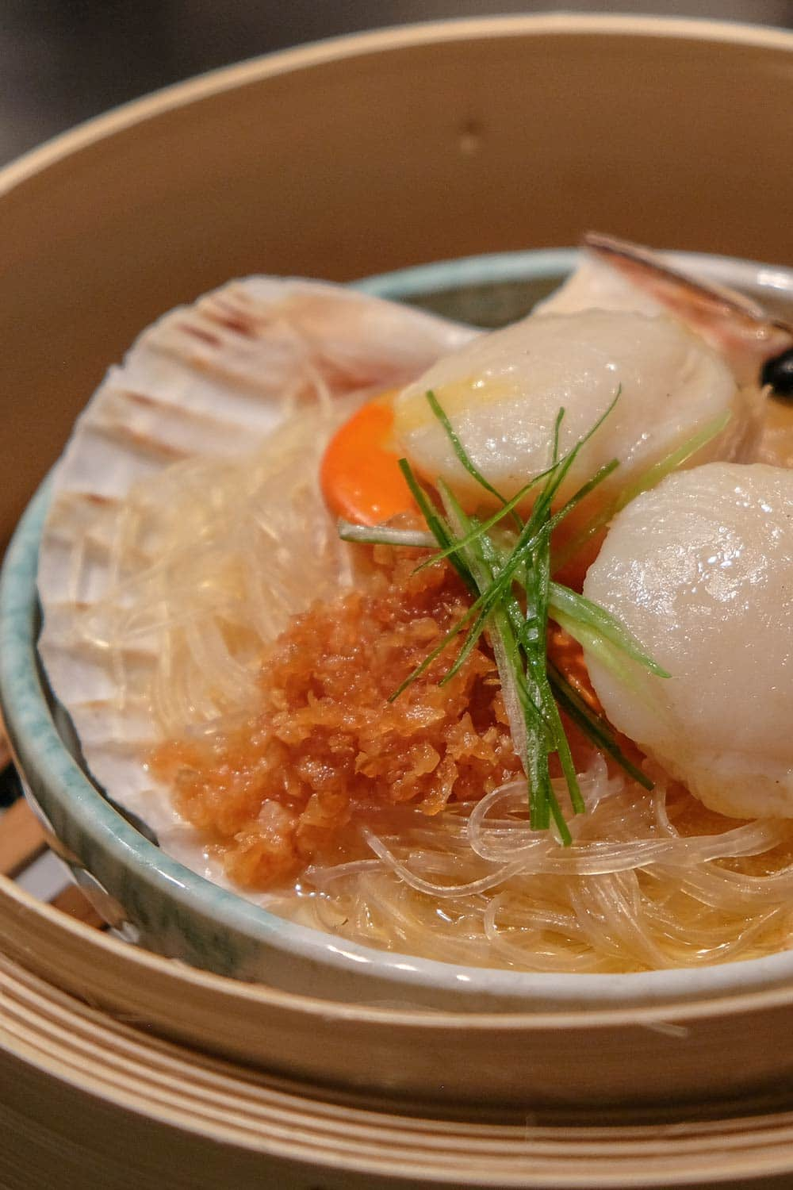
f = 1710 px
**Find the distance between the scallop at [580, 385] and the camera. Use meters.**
0.221 m

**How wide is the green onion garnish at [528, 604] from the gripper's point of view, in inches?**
2.0 in

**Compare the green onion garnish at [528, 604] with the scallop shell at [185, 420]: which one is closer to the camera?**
the green onion garnish

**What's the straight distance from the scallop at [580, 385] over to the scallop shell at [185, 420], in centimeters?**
8.0 cm

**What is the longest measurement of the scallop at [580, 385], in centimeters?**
4.7 cm

